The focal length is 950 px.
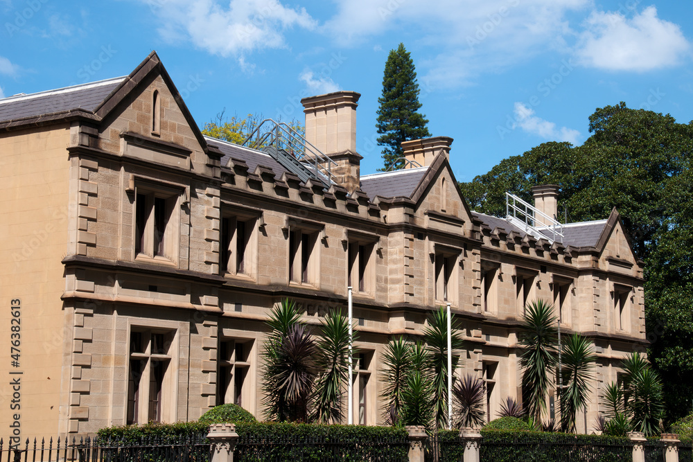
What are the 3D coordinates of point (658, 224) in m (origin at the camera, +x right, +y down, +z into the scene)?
(17.68, -0.39, 54.06)

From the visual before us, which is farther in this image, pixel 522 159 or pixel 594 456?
pixel 522 159

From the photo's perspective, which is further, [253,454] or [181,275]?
[181,275]

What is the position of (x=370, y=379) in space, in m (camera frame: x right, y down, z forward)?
(0.79, 4.95, 31.72)

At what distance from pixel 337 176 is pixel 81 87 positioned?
11812 mm

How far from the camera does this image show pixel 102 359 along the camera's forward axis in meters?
22.3

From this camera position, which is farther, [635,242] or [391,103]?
[391,103]

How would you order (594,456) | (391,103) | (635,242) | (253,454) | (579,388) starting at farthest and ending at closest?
(391,103), (635,242), (579,388), (594,456), (253,454)

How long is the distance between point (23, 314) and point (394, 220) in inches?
549

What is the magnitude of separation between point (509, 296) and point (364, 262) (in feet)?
31.0

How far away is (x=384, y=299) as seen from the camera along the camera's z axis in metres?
32.3

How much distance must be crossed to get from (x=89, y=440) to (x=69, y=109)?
32.8 ft

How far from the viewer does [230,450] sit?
18.3m

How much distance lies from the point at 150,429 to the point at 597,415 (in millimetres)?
27952

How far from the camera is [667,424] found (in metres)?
51.9

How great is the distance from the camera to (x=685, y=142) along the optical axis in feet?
182

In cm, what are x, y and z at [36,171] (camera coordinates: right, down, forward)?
(-758, -146, 2333)

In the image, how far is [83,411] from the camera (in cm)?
2167

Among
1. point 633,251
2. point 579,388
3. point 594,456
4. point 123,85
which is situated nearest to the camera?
point 123,85

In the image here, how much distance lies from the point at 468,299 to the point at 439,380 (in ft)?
18.2

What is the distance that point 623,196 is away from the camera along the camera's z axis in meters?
54.5

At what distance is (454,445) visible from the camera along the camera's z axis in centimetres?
2453

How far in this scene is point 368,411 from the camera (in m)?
31.5
